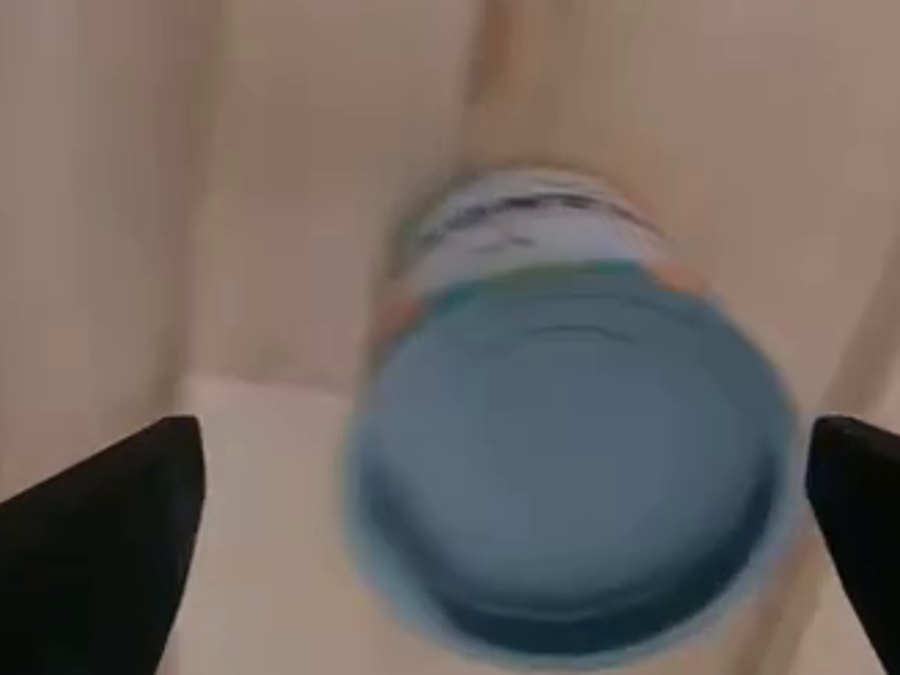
What distance along the pointing axis separates the jaws from the bluish-topped can at (x=572, y=487)?

approx. 1.4 centimetres

The gripper needs to line up with the bluish-topped can at (x=572, y=487); what side-to-side move does that take?

right: 0.9 centimetres

Give the vertical distance between the gripper's pointing direction and the bluish-topped can at (x=572, y=487) in the hand-mounted camera view.

down: 1.4 centimetres

